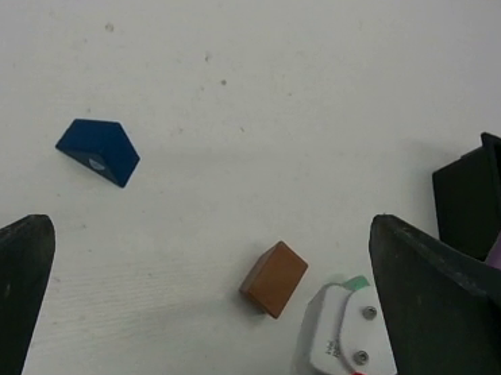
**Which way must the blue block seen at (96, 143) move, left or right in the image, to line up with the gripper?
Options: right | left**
right

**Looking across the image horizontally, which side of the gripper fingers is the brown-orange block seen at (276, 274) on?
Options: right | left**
right

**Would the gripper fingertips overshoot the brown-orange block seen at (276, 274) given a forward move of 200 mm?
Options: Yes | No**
Yes

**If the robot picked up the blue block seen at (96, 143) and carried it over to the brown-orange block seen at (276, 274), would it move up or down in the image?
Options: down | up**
down

